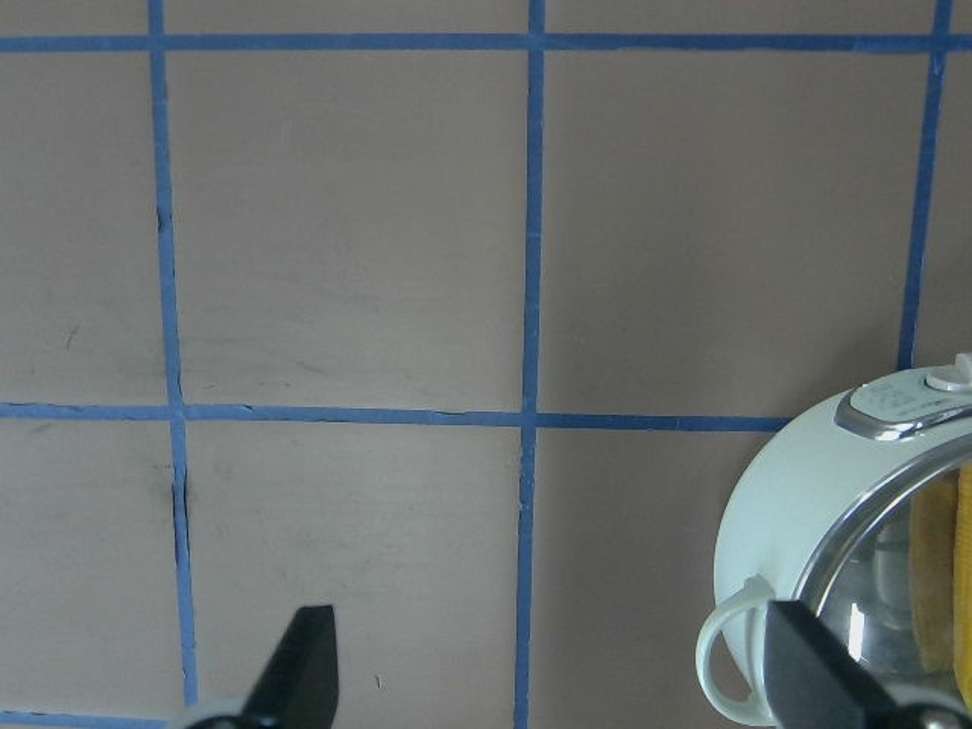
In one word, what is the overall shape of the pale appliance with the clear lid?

Round

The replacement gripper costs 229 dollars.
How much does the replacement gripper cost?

The replacement gripper costs 229 dollars.

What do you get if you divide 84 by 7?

It's 12

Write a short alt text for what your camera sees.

A pale pot with a clear lid sits on a grey surface marked with a grid of blue lines.

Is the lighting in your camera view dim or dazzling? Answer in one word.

Dim

Please say distance from gripper finger tip until the pot at (788, 488). (Unit: m) Number only.

0.258

